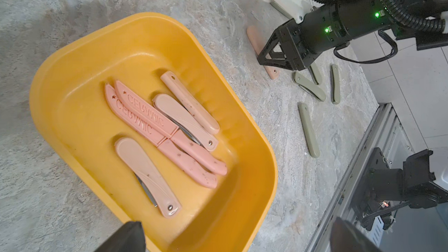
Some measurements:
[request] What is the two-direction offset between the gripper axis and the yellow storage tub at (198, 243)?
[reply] Left: 48 millimetres, then down: 171 millimetres.
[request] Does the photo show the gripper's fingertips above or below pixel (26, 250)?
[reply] Above.
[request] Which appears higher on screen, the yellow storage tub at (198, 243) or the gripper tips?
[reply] The gripper tips.
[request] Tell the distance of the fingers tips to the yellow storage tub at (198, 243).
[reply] 204 millimetres.
